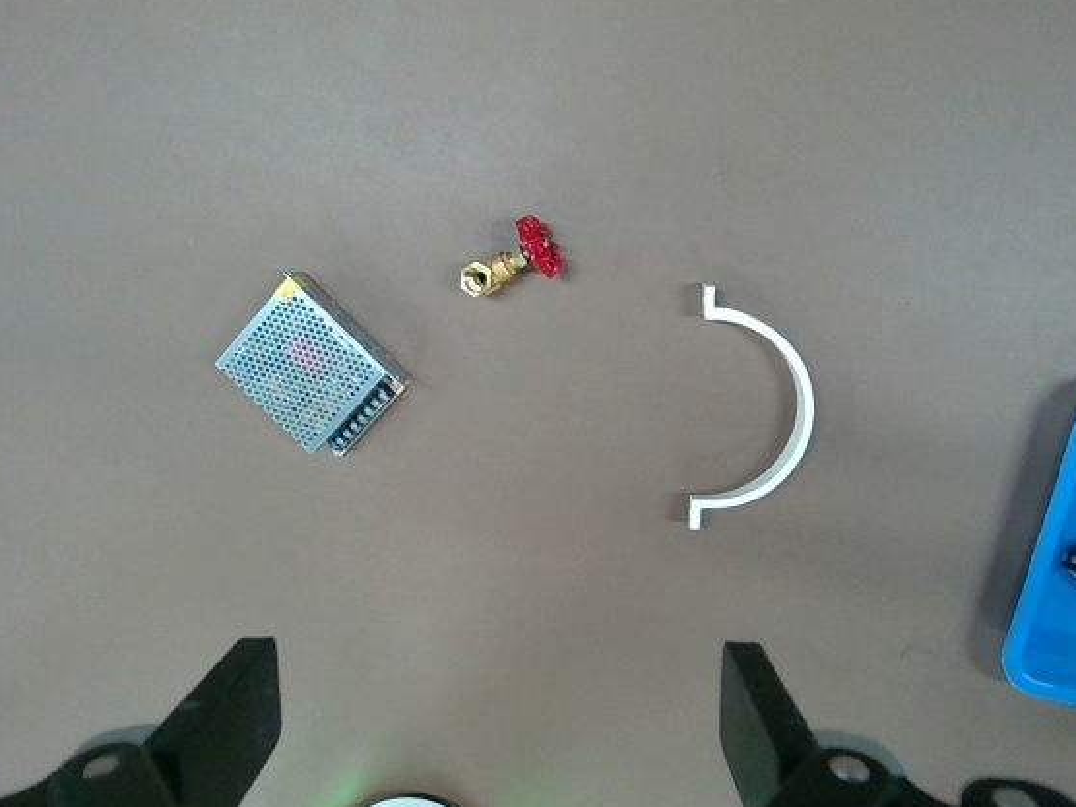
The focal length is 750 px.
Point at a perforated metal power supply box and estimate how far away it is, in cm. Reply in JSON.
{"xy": [305, 361], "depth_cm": 61.3}
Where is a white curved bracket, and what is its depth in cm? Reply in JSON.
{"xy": [805, 400], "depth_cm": 59.1}
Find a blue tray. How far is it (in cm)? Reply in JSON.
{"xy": [1069, 652], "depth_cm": 63.1}
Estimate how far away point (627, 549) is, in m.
0.652
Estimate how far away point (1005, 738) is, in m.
0.652
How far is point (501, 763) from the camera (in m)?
0.703
